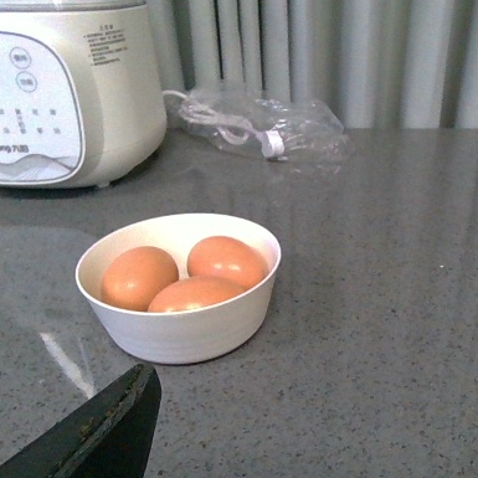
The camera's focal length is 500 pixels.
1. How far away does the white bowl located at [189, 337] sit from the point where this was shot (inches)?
10.1 in.
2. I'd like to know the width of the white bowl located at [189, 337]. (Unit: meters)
0.103 m.
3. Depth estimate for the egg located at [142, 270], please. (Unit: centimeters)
28.8 cm.
